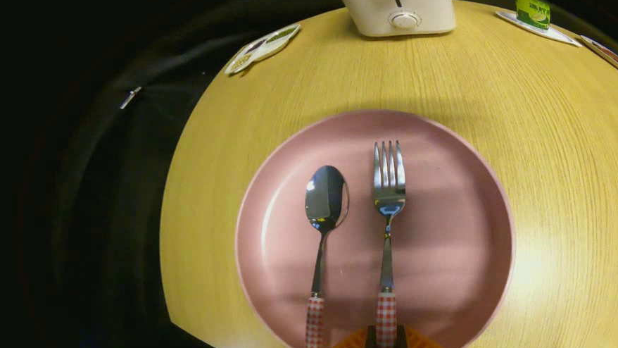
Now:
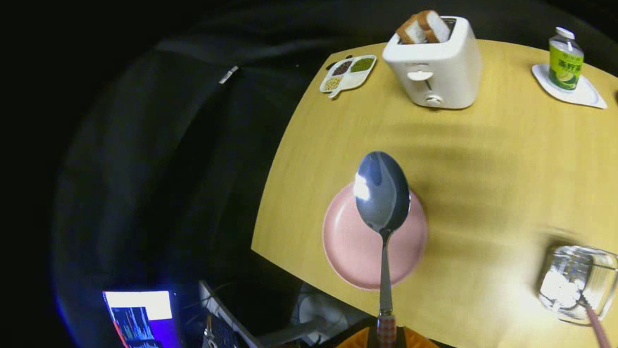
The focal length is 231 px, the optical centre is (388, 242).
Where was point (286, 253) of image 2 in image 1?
[206, 320]
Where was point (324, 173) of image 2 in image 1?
[228, 167]
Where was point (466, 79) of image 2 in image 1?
out of view
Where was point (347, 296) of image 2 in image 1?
out of view
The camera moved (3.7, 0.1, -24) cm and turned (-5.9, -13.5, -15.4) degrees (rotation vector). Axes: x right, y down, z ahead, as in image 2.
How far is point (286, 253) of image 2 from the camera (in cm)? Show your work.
Same point in image 1: (206, 320)
Lens distortion: too large to triangulate
Depth ≈ 53.7 cm
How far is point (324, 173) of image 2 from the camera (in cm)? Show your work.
Same point in image 1: (228, 167)
Lens distortion: too large to triangulate
Depth ≈ 49.1 cm
